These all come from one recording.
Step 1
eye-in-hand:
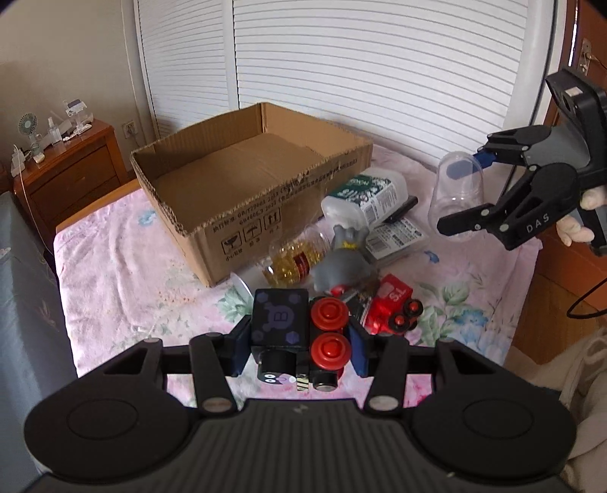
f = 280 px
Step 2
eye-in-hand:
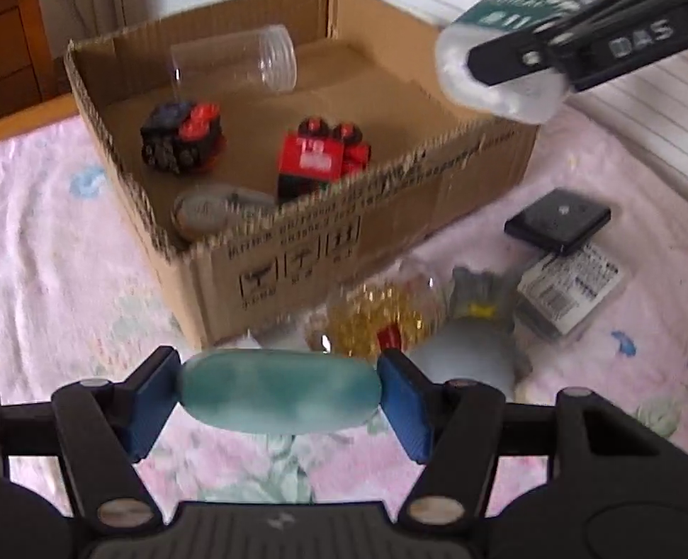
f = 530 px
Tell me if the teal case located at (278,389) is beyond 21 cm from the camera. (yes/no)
no
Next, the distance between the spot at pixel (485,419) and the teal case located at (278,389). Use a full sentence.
A string stretched from the spot at pixel (485,419) to the teal case located at (278,389) would measure 6.1 cm.
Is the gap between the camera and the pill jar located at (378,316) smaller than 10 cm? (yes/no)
no
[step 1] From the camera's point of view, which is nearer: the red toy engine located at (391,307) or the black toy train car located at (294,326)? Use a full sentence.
Of the black toy train car located at (294,326) and the red toy engine located at (391,307), the one nearer the lens is the black toy train car.
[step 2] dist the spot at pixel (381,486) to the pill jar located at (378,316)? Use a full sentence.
The straight-line distance between the spot at pixel (381,486) and the pill jar located at (378,316) is 8.1 cm.
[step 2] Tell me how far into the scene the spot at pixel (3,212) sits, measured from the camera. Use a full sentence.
The spot at pixel (3,212) appears at a camera distance of 31.1 cm.
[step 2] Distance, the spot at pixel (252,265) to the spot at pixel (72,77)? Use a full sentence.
Measured in 3D, the distance from the spot at pixel (252,265) to the spot at pixel (72,77) is 19.9 cm.
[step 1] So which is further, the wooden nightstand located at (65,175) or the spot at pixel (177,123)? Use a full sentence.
Between the spot at pixel (177,123) and the wooden nightstand located at (65,175), the one that lies farther from the camera is the spot at pixel (177,123).
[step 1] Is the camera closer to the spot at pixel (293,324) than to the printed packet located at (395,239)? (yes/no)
yes
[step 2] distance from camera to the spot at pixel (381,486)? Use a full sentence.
Looking through the camera, the spot at pixel (381,486) is about 23.2 cm away.
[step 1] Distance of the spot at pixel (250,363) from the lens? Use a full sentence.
The distance between the lens and the spot at pixel (250,363) is 22.4 cm.
